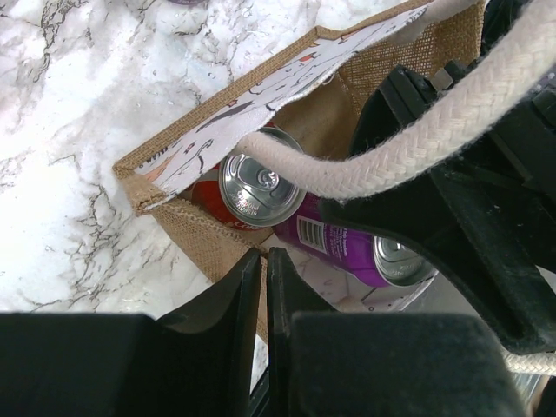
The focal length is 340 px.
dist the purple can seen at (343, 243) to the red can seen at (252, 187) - 5.7 centimetres.
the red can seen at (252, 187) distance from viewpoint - 17.9 centimetres.
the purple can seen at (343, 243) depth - 18.2 centimetres.
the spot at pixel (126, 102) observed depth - 24.8 centimetres.
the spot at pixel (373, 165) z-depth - 8.9 centimetres.
